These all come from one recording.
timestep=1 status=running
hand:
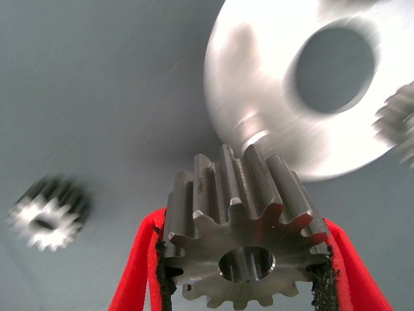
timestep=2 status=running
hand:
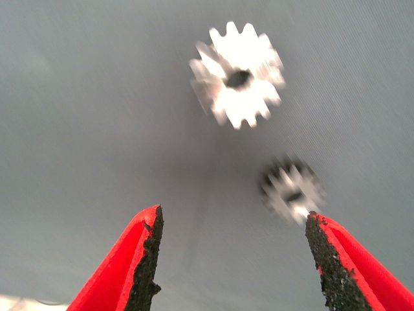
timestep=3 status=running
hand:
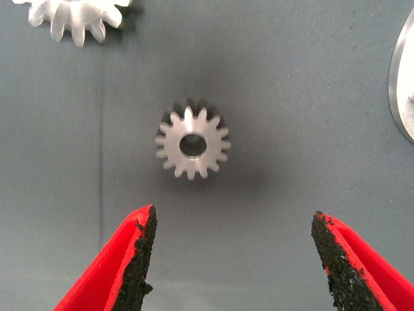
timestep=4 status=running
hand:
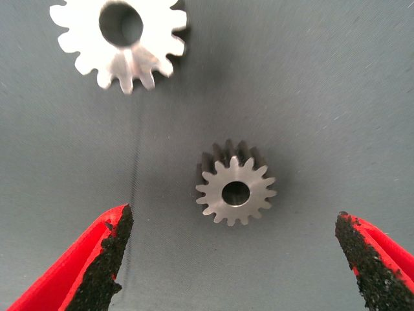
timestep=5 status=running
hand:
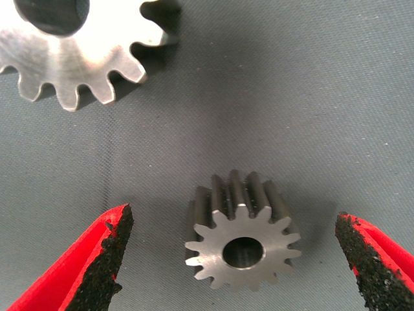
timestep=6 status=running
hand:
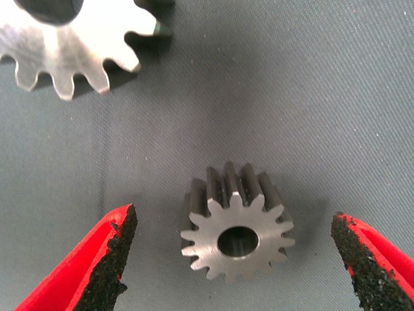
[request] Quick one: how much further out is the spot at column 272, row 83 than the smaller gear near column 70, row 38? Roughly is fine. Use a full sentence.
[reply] The depth of the spot at column 272, row 83 exceeds that of the smaller gear near column 70, row 38 by 4 cm.
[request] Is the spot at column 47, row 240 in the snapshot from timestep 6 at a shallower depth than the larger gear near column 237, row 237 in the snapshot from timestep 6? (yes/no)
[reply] No
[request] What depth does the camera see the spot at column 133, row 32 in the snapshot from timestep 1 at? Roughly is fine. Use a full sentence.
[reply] The image puts the spot at column 133, row 32 in the snapshot from timestep 1 at a depth of 13 cm.
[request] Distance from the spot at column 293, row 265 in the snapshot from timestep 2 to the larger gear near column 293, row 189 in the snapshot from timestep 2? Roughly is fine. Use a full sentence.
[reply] distance from the larger gear near column 293, row 189 in the snapshot from timestep 2 to the spot at column 293, row 265 in the snapshot from timestep 2 is roughly 11 cm
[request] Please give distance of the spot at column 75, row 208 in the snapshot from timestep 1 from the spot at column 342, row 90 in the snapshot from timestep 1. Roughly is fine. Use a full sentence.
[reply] Measured point to point, the spot at column 75, row 208 in the snapshot from timestep 1 and the spot at column 342, row 90 in the snapshot from timestep 1 are 19 cm apart.
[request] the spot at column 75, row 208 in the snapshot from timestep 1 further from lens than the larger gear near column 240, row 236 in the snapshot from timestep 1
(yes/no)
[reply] Yes
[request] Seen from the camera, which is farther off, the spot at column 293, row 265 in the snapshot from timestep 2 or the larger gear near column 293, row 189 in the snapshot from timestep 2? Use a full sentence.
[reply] In terms of distance to the camera, between the spot at column 293, row 265 in the snapshot from timestep 2 and the larger gear near column 293, row 189 in the snapshot from timestep 2 the larger belongs to the spot at column 293, row 265 in the snapshot from timestep 2.
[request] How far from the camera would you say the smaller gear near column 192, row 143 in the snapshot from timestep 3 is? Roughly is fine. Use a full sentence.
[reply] The smaller gear near column 192, row 143 in the snapshot from timestep 3 has a depth from the camera of 15 cm.
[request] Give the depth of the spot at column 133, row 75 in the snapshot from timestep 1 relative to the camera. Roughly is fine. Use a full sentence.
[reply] Seen from the camera, the spot at column 133, row 75 in the snapshot from timestep 1 lies at a depth of 14 cm.
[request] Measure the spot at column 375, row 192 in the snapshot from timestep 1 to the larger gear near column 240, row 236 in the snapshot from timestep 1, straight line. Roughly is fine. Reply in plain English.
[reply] Straight-line distance, the spot at column 375, row 192 in the snapshot from timestep 1 to the larger gear near column 240, row 236 in the snapshot from timestep 1: 17 cm.
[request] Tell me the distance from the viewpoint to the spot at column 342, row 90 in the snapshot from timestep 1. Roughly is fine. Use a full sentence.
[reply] The distance from the camera to the spot at column 342, row 90 in the snapshot from timestep 1 is 15 cm.
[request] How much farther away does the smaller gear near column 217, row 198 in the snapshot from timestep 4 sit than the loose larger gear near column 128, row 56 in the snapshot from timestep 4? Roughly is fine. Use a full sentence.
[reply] Along the depth axis, the smaller gear near column 217, row 198 in the snapshot from timestep 4 lies beyond the loose larger gear near column 128, row 56 in the snapshot from timestep 4 by 4 cm.
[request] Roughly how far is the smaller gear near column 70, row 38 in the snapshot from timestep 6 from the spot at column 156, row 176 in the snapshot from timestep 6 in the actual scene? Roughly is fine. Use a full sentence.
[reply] Taking depth into account, the smaller gear near column 70, row 38 in the snapshot from timestep 6 and the spot at column 156, row 176 in the snapshot from timestep 6 are 6 cm apart.
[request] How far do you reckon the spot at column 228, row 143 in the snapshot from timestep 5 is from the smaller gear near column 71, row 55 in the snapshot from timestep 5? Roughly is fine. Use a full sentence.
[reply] The segment joining the spot at column 228, row 143 in the snapshot from timestep 5 and the smaller gear near column 71, row 55 in the snapshot from timestep 5 has a length of 6 cm.
